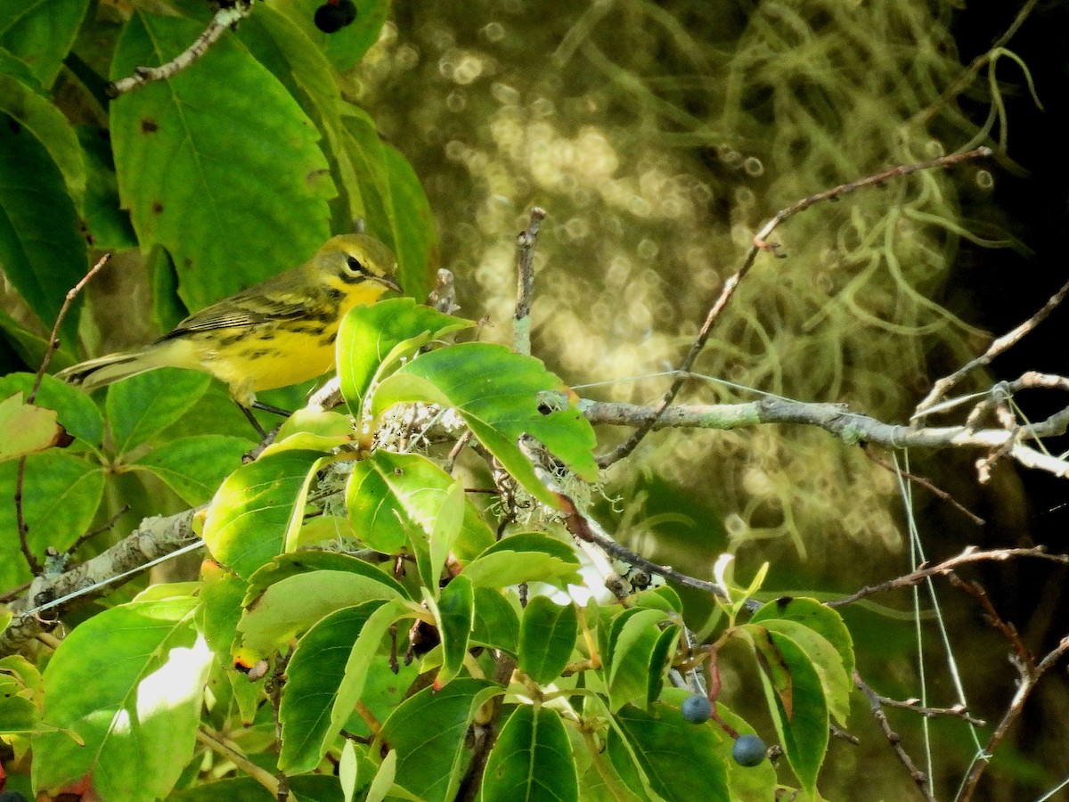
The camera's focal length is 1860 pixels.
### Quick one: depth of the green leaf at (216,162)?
639 millimeters.

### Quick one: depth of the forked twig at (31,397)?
519 millimeters.

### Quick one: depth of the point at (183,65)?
620 millimeters.

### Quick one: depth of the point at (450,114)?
884 millimeters.

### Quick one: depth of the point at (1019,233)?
827 millimeters.

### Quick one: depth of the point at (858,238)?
869 millimeters.

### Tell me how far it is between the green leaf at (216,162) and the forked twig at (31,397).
148 millimeters.

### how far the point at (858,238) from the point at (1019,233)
77 millimeters.

